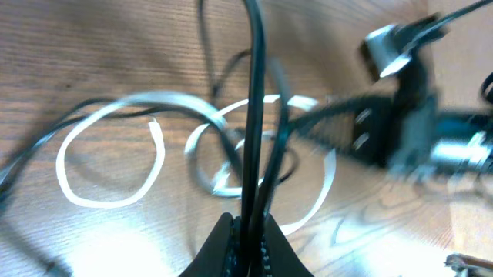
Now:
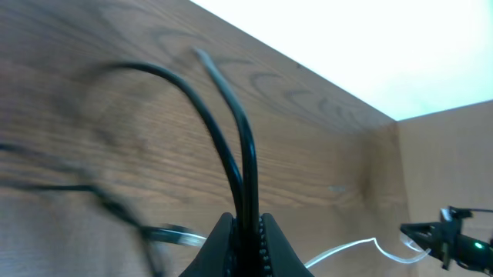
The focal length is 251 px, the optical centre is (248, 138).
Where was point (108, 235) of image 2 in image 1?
out of view
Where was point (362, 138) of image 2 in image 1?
[375, 21]
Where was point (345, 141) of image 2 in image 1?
[349, 28]
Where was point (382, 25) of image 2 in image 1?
out of view
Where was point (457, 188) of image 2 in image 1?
out of view
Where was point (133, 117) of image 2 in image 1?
out of view
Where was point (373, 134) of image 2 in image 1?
[392, 13]
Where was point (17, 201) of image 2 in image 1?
out of view
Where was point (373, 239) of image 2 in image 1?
hidden
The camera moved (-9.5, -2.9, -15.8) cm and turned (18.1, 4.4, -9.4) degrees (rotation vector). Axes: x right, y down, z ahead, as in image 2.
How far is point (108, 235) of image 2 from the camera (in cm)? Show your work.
Match in image 1: out of view, so can't triangulate
Depth ≈ 29.6 cm
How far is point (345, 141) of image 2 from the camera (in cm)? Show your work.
Match in image 1: (349, 28)
Lens distortion: small
Corrected for the turn = (349, 28) rotated by (-18.1, -4.4, 9.4) degrees = (330, 129)
Parallax in x = 330 − 345 = -15 px
Pixels from centre = 330 − 248 = 82 px
Depth = (focal length × move right − pixels from centre × move ahead) ÷ parallax = (251 × (-9.5) − 82 × (-15.8)) ÷ (-15) = (-2384.5 − (-1295.6)) ÷ (-15) = -1088.9 ÷ (-15) = 72.6 cm
